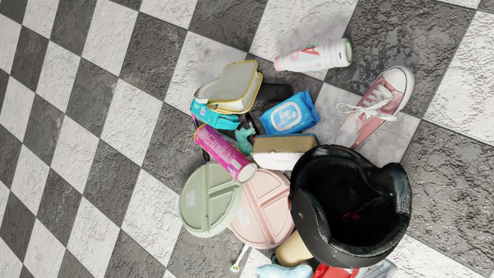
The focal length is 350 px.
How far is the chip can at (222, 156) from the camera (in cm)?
101.0
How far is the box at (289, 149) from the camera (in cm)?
90.7
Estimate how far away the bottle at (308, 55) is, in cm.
90.0
